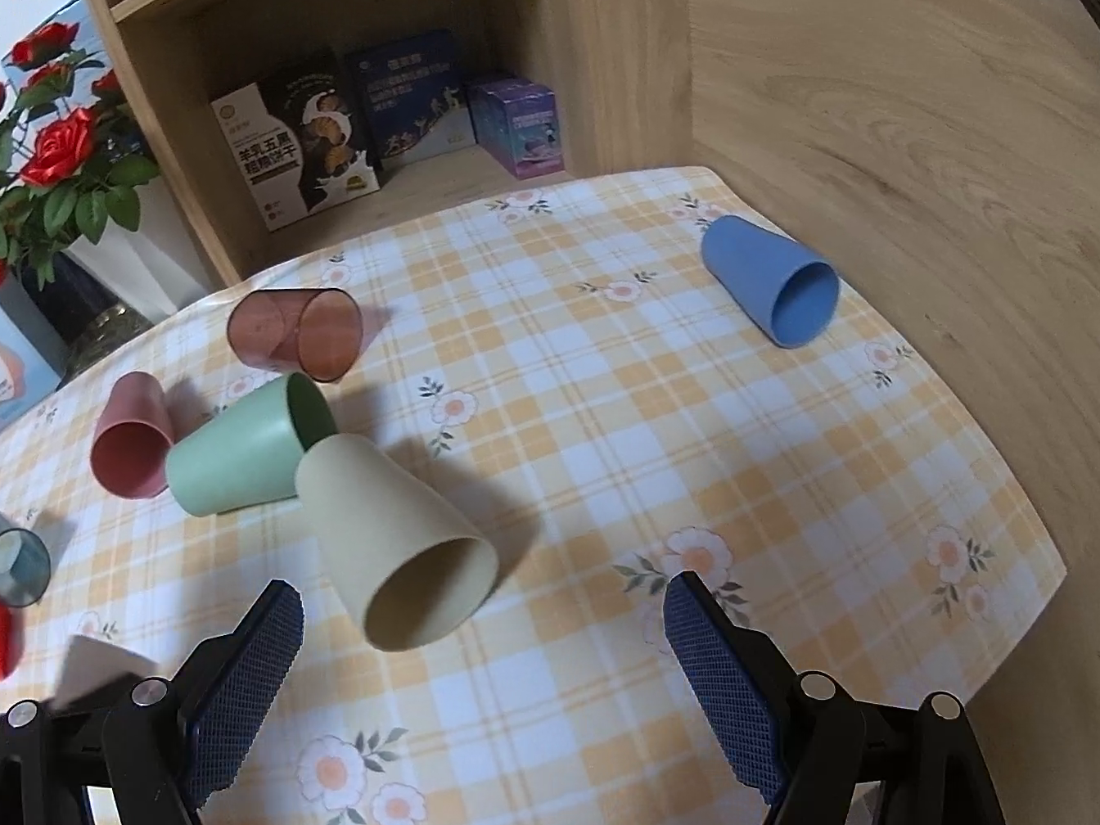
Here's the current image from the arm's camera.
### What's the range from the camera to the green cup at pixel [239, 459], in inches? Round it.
Approximately 11 in.

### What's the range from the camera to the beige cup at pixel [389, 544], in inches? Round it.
Approximately 8 in.

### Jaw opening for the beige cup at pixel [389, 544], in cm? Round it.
I'd put it at 6 cm.

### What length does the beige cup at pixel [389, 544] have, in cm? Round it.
I make the beige cup at pixel [389, 544] about 12 cm.

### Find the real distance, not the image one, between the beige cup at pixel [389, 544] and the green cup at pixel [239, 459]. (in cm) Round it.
approx 13 cm

